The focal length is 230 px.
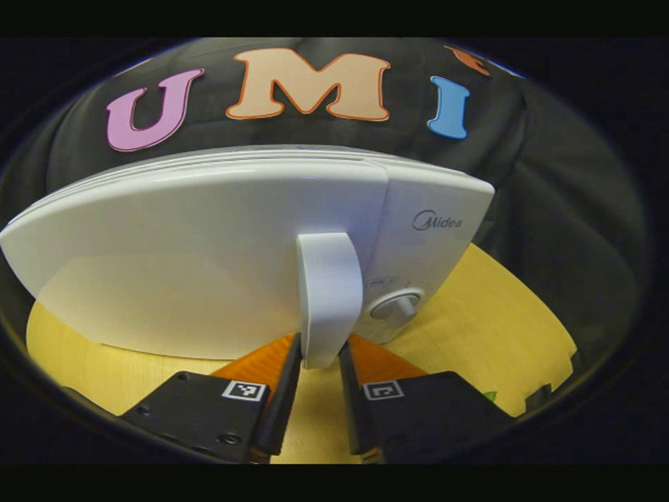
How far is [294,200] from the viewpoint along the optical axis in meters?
0.086

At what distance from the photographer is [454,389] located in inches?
2.51

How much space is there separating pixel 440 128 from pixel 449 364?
21.37 inches

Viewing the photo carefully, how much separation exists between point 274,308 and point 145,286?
0.084 m

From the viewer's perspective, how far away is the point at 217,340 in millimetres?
147

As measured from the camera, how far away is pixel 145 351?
15.2 cm

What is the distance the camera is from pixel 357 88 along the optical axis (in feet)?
1.168

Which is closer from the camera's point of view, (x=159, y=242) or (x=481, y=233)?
(x=159, y=242)

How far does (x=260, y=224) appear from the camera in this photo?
90mm

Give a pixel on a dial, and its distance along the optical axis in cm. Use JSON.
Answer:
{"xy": [397, 305], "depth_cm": 14.9}

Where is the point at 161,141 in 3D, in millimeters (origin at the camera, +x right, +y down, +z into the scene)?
(-381, -287, 327)

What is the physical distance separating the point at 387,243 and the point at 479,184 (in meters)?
0.070

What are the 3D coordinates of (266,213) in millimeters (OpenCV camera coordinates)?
(-28, -18, 87)

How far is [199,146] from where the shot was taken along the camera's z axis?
0.365 metres

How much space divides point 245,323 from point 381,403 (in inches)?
4.16

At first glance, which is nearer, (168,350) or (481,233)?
(168,350)

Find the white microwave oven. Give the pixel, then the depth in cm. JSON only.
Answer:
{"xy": [204, 258], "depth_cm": 9.4}

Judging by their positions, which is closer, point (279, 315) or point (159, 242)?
point (159, 242)

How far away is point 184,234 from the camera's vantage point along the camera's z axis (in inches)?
3.30
